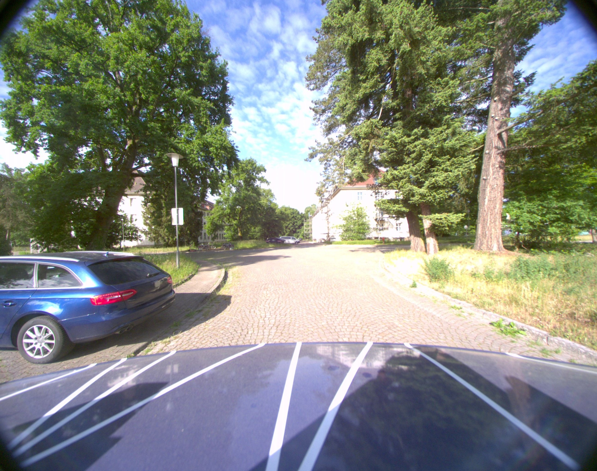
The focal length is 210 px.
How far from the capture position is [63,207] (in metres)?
14.0

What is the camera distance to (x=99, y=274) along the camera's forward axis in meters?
3.17

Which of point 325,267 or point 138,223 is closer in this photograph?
point 325,267

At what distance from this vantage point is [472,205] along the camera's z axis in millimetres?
15288

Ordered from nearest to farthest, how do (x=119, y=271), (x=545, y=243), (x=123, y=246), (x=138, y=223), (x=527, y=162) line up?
1. (x=119, y=271)
2. (x=527, y=162)
3. (x=545, y=243)
4. (x=123, y=246)
5. (x=138, y=223)

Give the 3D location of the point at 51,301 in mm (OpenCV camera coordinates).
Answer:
(-3466, 894, 2932)

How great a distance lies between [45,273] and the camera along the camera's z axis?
3.04 meters

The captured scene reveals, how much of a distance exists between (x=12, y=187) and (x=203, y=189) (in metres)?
70.1

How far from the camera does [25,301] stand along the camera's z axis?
282cm

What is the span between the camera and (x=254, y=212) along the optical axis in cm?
5220

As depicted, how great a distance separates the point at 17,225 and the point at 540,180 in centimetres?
10461

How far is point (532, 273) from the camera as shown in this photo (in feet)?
18.8

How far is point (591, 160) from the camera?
9385 mm

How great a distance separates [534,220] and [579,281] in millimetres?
5604

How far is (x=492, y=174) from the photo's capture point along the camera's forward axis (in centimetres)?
988

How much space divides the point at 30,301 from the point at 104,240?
65.9ft

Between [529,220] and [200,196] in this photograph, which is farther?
[200,196]

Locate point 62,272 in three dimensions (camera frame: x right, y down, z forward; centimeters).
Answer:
(-361, 52, 319)

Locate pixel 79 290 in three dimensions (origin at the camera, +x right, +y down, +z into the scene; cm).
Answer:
(-307, 73, 293)

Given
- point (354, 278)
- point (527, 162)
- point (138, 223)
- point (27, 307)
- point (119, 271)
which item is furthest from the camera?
point (138, 223)

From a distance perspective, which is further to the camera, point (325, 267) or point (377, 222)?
point (377, 222)

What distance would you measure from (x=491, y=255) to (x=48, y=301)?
1420 centimetres

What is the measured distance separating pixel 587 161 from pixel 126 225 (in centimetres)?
4904
